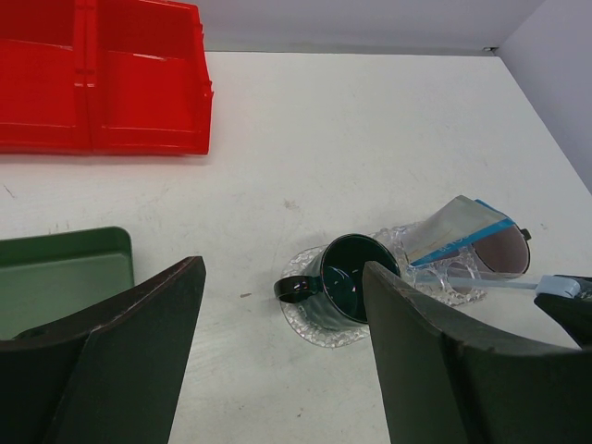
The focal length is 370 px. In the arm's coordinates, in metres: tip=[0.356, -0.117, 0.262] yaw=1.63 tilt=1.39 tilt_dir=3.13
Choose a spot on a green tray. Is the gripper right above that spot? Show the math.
Green tray: at (54, 275)
Going straight down, the gripper lands at: (207, 354)
Offset right in the image ~ -0.151 m
Offset up in the image ~ 0.060 m
Image right, in the arm's axes = (cos(yaw), sin(yaw)) = (cos(1.63), sin(1.63)) = (-0.059, 0.998)
Image up, in the arm's axes = (-sin(yaw), cos(yaw)) = (-0.998, -0.059)
Move = offset right * image right + offset up * image up = -0.151 * (-0.059, 0.998) + 0.060 * (-0.998, -0.059) = (-0.051, -0.154) m
Target = tip + move = (0.356, -0.117) + (-0.051, -0.154) = (0.305, -0.271) m
Distance to move = sqrt((-0.051)**2 + (-0.154)**2) = 0.162 m
Lined up (within 0.02 m)? 0.162 >= 0.02, so no
